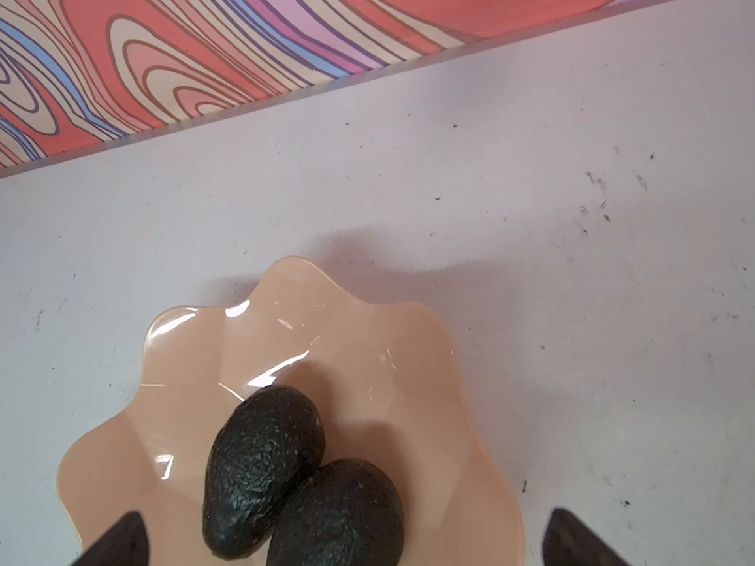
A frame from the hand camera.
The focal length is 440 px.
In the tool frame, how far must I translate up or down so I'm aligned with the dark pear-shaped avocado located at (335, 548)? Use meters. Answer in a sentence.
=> Move 0.104 m down.
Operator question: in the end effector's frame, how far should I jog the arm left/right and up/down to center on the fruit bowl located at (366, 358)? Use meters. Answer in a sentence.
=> The gripper should go 0.019 m right and 0.070 m down.
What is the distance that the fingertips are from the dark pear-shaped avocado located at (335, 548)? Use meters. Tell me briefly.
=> 0.124 m from the fingertips.
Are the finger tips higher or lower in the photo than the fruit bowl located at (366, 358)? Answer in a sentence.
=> The finger tips are lower in the photo.
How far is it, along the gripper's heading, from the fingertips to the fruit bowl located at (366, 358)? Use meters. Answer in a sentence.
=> That'd be 0.158 m.
